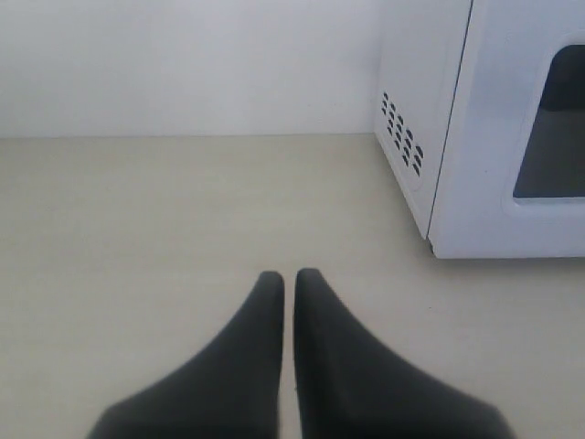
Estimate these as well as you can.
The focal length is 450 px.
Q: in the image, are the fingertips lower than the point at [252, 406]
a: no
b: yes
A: a
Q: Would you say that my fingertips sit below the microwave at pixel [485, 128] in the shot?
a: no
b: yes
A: b
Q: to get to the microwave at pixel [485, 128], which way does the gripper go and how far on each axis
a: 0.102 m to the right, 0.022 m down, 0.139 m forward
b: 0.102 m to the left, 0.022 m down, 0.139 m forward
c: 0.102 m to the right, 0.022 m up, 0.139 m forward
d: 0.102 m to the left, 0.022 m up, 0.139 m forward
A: c
